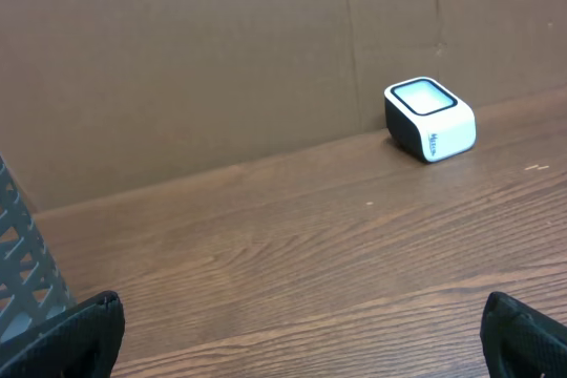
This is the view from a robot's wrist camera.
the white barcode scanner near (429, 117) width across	0.113 metres
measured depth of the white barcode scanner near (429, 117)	0.463 metres
